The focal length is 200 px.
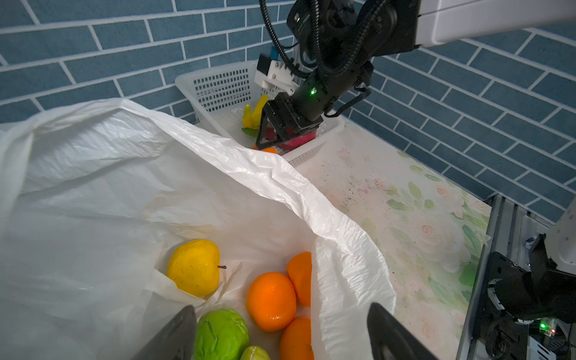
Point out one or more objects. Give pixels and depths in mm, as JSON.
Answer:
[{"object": "yellow apple", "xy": [193, 268], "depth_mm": 281}, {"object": "green fruit", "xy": [221, 334], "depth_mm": 240}]

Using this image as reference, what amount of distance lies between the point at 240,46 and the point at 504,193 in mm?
819

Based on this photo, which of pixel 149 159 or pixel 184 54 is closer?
pixel 149 159

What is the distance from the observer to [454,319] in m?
0.353

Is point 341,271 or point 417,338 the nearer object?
point 341,271

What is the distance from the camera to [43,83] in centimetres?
33.8

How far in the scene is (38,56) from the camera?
31.9 cm

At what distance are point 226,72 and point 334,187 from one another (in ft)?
1.336

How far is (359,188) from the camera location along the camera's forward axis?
0.502 metres

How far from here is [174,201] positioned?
0.240 m

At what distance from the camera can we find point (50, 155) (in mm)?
134

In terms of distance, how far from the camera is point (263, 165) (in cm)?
17.9

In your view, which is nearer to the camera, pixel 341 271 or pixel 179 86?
pixel 341 271

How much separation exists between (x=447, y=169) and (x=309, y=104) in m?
0.561

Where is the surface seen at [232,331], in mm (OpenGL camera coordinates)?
(-58, -153, -246)

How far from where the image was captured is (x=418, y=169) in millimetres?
576

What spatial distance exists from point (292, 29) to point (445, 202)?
0.527 meters

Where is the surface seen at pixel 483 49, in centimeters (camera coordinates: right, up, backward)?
(44.8, 30.5, -44.7)
